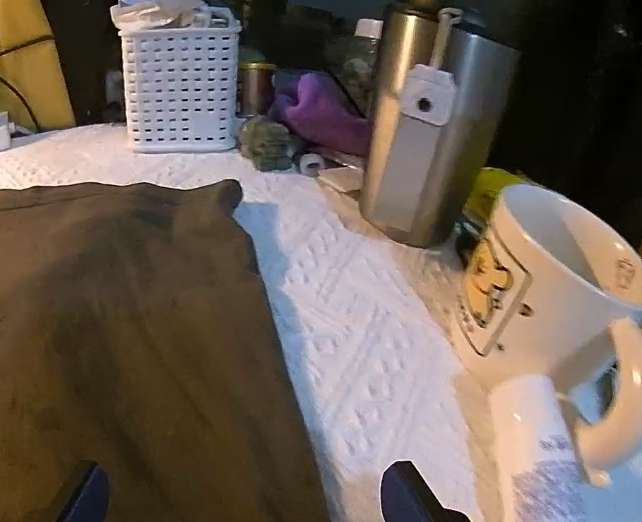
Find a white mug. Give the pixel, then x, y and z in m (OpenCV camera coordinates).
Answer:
(561, 303), at (0.103, 0.013, 0.166)

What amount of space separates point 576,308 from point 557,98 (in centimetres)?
65.3

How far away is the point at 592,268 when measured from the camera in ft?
0.718

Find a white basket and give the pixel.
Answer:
(181, 82)

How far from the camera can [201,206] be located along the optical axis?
0.876 feet

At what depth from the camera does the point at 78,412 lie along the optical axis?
0.464ft

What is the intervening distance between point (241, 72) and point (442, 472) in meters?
0.424

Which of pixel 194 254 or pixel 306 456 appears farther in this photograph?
pixel 194 254

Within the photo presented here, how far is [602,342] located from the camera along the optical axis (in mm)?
165

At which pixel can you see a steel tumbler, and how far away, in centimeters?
(432, 123), 23.2 centimeters

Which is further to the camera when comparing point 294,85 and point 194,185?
point 294,85

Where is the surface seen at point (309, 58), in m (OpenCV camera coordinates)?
(-0.005, -0.306, 0.608)

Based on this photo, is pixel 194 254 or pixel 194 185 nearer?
pixel 194 254

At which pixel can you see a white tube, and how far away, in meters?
(539, 457), 0.143 meters

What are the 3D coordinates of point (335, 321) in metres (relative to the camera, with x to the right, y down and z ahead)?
(0.007, 0.031, 0.224)

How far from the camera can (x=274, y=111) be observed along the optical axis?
0.389 meters

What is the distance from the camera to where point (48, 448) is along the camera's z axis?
0.413ft

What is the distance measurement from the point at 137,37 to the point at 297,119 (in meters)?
0.149

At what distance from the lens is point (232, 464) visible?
0.143 metres

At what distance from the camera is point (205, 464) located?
5.52 inches

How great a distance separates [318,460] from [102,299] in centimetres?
12.5
